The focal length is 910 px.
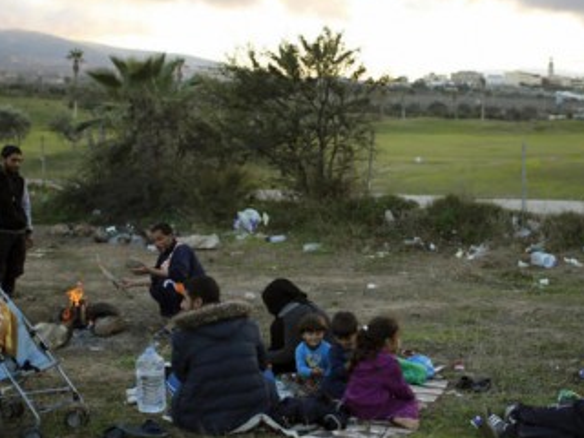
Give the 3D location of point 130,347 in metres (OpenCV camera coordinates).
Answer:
(-1.55, 1.24, 8.78)

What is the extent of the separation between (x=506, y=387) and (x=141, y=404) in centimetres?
288

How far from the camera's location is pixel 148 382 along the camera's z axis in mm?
6575

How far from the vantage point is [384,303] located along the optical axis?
10.9m

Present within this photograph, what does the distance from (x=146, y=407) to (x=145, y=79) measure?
70.1 feet

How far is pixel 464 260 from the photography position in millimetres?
13853

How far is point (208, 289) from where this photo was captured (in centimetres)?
622

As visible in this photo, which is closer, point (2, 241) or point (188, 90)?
point (2, 241)

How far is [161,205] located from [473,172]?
470 inches

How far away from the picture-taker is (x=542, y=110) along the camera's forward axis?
75561mm

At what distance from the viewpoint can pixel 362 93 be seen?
56.7ft

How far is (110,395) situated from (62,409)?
1.84 ft

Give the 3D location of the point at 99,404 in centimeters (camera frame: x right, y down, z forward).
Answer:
(-146, 141, 693)

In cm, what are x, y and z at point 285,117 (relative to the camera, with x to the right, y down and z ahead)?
(-12, -193, 1738)

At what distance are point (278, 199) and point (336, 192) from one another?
1.17m

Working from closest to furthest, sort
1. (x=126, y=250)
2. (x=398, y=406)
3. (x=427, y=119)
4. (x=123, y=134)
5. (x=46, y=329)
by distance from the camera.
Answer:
(x=398, y=406), (x=46, y=329), (x=126, y=250), (x=123, y=134), (x=427, y=119)

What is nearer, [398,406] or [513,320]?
[398,406]

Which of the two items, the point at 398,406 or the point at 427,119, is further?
the point at 427,119

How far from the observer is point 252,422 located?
608cm

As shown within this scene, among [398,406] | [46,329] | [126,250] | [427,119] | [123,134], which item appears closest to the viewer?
[398,406]

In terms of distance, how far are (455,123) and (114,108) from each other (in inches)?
1423

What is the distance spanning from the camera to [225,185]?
17.8 meters

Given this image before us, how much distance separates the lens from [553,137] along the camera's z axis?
44146mm
